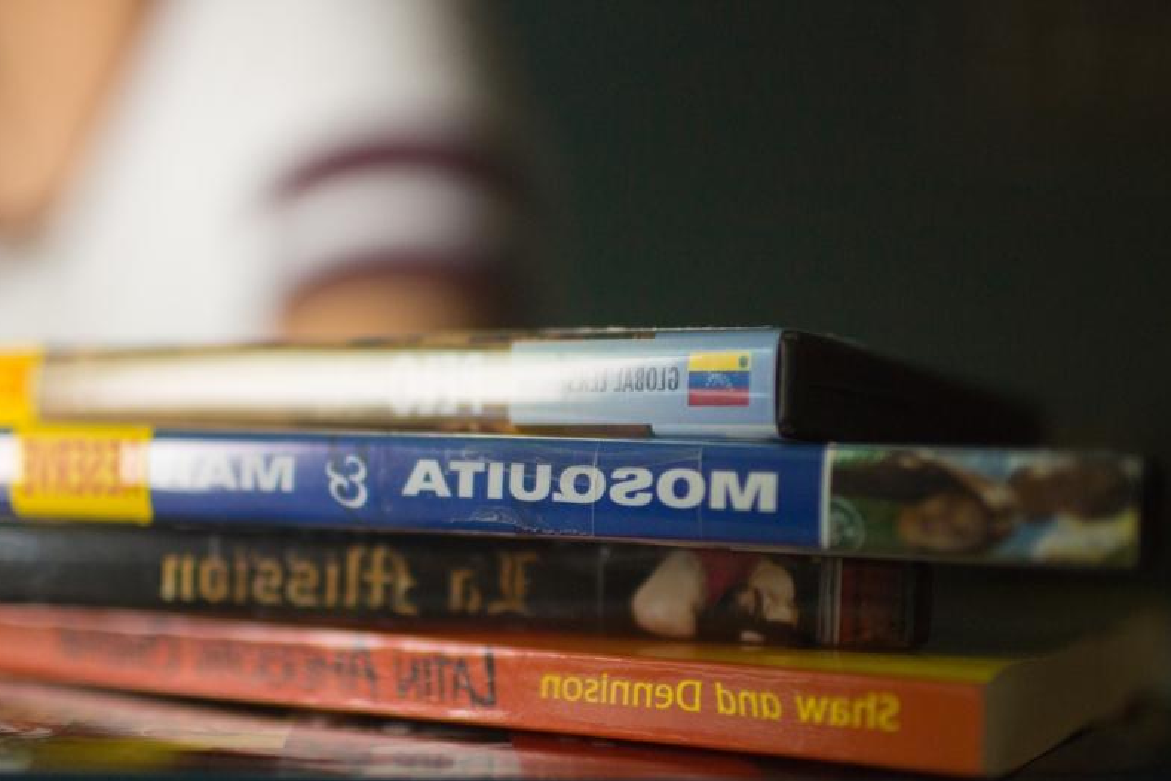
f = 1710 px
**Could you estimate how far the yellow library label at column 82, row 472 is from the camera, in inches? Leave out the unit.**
11.6

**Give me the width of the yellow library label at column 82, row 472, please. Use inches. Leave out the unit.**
0.9

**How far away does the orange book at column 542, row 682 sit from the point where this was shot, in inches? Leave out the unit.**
10.7

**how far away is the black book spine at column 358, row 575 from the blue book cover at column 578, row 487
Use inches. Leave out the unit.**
1.6

